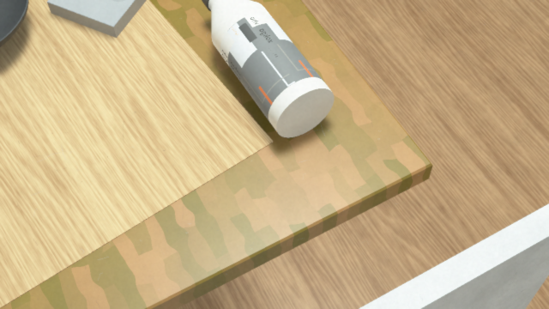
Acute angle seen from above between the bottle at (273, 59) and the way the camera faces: 29°
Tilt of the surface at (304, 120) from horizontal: 90°
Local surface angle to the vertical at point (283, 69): 84°
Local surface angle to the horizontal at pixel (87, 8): 0°
